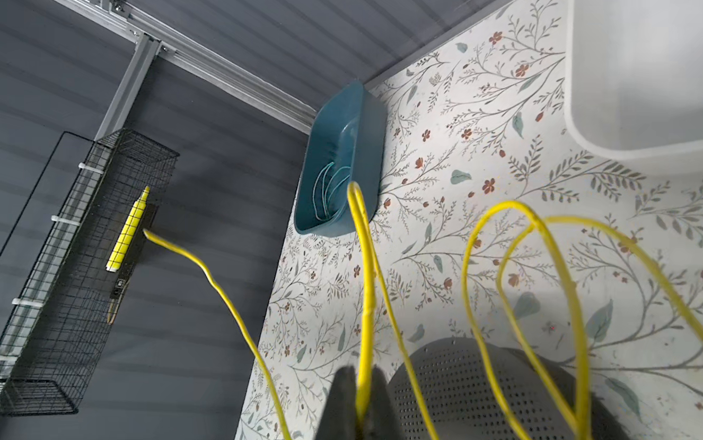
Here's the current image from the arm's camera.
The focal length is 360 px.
<question>Say how far the white tub located at (697, 39) is from the surface at (131, 104). Report lengths in inches. Answer in JSON.</question>
<answer>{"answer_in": 31.5}</answer>
<question>Please tell me the depth of the white tub located at (697, 39) as seen from the camera. Report lengths in inches. Answer in JSON.</question>
<answer>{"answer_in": 10.2}</answer>
<question>Which sits further from the lens, the surface at (679, 312) or the surface at (131, 104)? Answer in JSON.</question>
<answer>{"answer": "surface at (131, 104)"}</answer>
